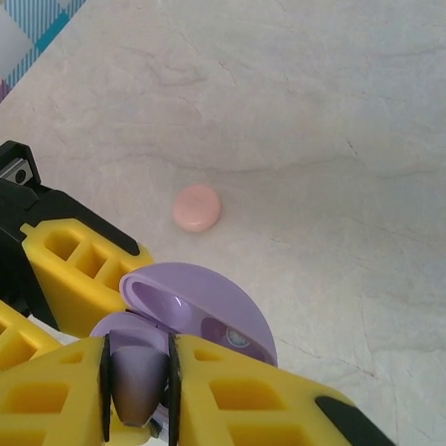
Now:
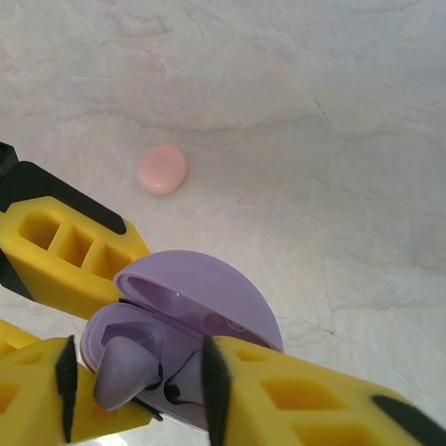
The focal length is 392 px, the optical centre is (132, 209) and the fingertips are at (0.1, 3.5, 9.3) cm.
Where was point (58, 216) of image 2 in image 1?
[79, 234]
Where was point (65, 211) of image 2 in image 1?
[85, 231]
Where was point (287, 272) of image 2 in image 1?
[323, 310]
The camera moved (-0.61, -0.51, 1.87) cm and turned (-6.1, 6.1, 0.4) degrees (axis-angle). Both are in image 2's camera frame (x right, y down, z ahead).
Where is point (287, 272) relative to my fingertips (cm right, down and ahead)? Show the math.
Match in image 1: (323, 310)
Lens distortion: small
Corrected for the turn = (323, 310) rotated by (6.1, -6.1, -0.4) degrees = (271, 262)
Parallax in x = 271 - 287 = -16 px
Pixels from centre = 271 - 132 = 139 px
Depth = (focal length × move right - pixels from centre × move ahead) / parallax = (392 × (-0.61) - 139 × 1.87) / (-16) = (-239.12 - 259.93) / (-16) = -499.05 / (-16) = 31.2 cm
Right of the camera = (x - centre x) × depth / focal length = (287 - 132) × 31.2 / 392 = 12.3 cm
Down from the camera = (y - centre y) × depth / focal length = (272 - 209) × 31.2 / 392 = 5.0 cm
From the fingertips = (right, down, depth) - fingertips = (12.3, 5.0, 31.2) - (0.1, 3.5, 9.3) = (12.2, 1.5, 21.9) cm
Is that point where the fingertips would close? no
